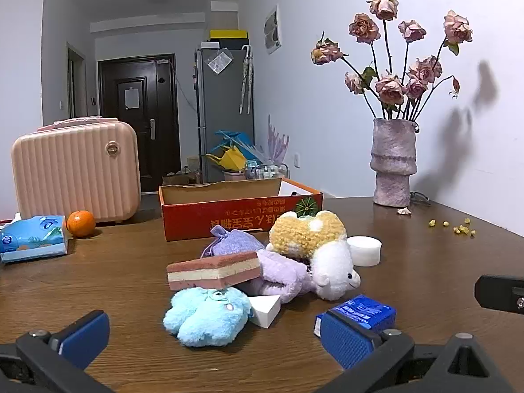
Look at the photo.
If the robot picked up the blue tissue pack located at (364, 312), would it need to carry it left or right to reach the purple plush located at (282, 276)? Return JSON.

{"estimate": "left"}

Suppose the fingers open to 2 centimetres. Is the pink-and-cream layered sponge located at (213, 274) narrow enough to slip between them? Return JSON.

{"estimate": false}

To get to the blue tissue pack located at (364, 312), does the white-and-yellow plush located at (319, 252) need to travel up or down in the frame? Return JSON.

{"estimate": "down"}

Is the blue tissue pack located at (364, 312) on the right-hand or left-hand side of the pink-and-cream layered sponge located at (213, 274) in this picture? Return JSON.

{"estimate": "right"}

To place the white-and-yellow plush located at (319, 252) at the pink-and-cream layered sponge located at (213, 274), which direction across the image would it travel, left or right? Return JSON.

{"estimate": "left"}

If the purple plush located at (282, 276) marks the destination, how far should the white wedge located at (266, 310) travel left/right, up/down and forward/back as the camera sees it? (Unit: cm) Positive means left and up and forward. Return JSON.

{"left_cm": -2.2, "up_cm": 3.1, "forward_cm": 3.1}

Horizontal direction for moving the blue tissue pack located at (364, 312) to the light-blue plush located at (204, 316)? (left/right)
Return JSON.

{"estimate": "left"}

